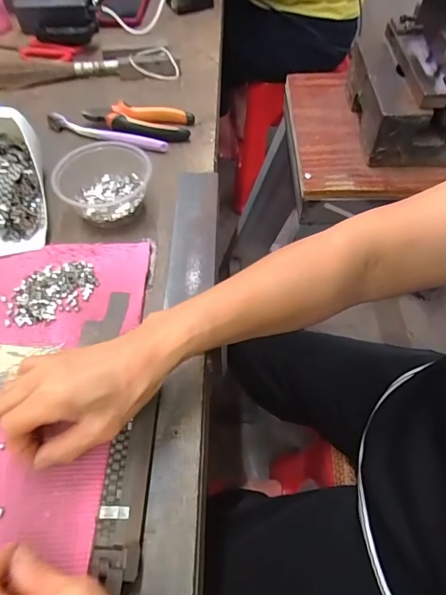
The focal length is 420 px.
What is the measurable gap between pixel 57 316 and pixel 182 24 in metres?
0.639

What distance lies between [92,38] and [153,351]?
66.1 cm

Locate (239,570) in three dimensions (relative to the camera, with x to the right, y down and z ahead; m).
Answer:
(0.020, 0.327, 0.499)

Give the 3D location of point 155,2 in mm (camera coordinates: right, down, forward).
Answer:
(-136, -598, 845)

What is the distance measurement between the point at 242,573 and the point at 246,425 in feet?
1.809

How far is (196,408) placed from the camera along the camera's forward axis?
1.190 ft

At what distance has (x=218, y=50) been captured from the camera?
0.693 m

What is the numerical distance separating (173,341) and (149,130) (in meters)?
0.362

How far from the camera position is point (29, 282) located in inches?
16.47

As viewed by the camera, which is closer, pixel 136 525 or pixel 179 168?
pixel 136 525

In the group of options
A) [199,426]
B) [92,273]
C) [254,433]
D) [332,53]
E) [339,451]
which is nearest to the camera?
[199,426]

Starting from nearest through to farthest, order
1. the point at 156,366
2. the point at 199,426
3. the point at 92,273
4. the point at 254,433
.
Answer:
the point at 156,366 < the point at 199,426 < the point at 92,273 < the point at 254,433

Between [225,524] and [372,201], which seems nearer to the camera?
[225,524]

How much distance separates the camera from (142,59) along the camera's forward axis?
0.646 metres

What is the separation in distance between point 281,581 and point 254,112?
125.5 centimetres

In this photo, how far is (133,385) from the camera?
0.289 metres

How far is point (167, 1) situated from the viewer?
788 mm

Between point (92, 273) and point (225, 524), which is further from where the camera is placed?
point (225, 524)

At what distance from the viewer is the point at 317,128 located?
0.632 metres

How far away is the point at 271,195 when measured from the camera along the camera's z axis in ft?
3.112

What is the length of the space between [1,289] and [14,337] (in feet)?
0.201

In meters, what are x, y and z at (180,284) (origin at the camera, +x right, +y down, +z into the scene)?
(-0.043, -0.013, 0.427)

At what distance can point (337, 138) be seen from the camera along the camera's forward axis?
0.618 meters
